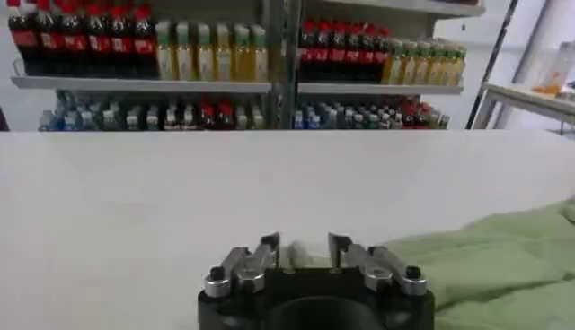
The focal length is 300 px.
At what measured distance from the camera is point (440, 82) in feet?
4.752

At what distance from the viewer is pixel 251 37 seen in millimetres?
1171

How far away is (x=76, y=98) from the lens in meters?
1.268

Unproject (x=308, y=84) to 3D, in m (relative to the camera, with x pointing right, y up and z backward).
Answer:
(0.086, 0.355, -1.251)

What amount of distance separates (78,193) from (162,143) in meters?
0.160

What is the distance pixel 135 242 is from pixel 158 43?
100.7 cm

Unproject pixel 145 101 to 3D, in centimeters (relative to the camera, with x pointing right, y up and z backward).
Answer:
(-64.3, 30.2, -132.5)

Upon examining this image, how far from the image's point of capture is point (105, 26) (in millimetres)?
1011

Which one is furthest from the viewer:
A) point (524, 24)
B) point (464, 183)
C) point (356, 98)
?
point (524, 24)

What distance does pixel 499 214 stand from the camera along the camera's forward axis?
37.3 centimetres

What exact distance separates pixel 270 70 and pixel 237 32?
0.189 metres

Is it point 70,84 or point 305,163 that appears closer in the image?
point 305,163

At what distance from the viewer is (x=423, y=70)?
1.392m

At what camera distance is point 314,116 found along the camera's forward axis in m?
1.399

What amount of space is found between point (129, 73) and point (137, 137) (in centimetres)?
74.8

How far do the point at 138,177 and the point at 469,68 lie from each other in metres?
2.408

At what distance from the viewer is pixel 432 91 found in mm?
1437

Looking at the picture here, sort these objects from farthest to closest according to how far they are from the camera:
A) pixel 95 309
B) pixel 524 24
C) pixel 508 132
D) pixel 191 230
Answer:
pixel 524 24 > pixel 508 132 > pixel 191 230 > pixel 95 309

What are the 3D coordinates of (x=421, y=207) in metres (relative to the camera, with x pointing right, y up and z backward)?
(0.172, -0.050, -0.381)

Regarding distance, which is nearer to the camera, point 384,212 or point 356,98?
point 384,212

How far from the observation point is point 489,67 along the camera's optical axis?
1.363 meters

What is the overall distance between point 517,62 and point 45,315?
9.516 ft

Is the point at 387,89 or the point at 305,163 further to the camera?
the point at 387,89
